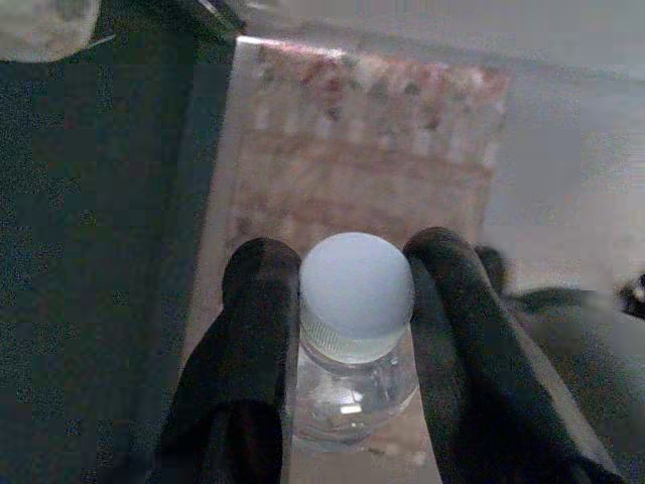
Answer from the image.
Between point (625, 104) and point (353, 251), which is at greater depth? It's point (625, 104).
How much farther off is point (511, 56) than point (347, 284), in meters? About 0.498 metres further away.
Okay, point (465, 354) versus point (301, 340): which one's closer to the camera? Point (465, 354) sits closer.
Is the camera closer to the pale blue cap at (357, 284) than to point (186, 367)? no
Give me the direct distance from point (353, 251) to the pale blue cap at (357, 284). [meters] Estimated: 0.008 metres.
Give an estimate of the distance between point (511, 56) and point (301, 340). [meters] Close to 0.634 metres.
